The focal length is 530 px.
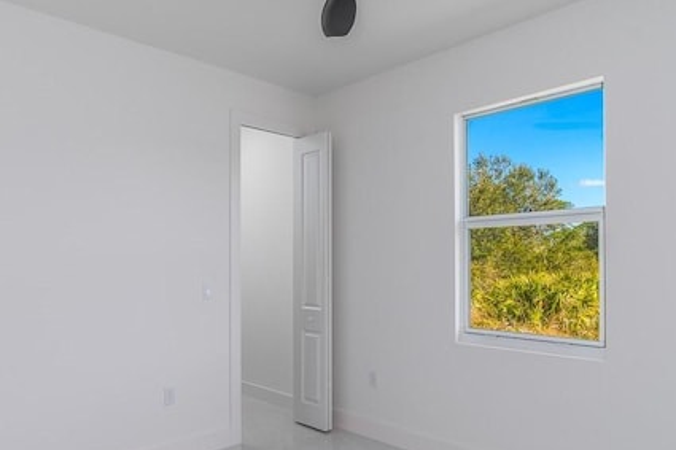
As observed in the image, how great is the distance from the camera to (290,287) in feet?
15.5

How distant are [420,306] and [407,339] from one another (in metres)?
0.26

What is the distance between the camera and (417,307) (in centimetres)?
366

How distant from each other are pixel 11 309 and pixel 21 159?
2.62 ft

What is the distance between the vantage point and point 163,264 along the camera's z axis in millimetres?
3334

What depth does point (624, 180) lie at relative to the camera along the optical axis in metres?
2.87

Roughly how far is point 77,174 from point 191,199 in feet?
2.58

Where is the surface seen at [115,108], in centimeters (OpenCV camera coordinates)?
(-136, -71, 316)

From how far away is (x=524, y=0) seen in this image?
3.02 meters

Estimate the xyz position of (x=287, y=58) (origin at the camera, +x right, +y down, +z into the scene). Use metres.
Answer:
(-0.35, -1.11, 3.62)

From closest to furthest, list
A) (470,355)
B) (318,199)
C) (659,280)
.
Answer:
1. (659,280)
2. (470,355)
3. (318,199)

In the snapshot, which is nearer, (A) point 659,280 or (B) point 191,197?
(A) point 659,280

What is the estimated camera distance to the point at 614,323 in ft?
9.34

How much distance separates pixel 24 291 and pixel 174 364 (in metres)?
1.06

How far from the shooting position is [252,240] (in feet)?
16.8

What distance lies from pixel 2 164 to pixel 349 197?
7.82 feet

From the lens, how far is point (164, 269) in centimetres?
334

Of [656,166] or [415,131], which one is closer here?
[656,166]

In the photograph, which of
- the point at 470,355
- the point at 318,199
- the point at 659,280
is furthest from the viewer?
the point at 318,199

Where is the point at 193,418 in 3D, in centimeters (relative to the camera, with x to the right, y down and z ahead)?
(-97, 130, 341)

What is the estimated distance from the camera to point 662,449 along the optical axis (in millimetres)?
2648

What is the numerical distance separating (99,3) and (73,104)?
56cm
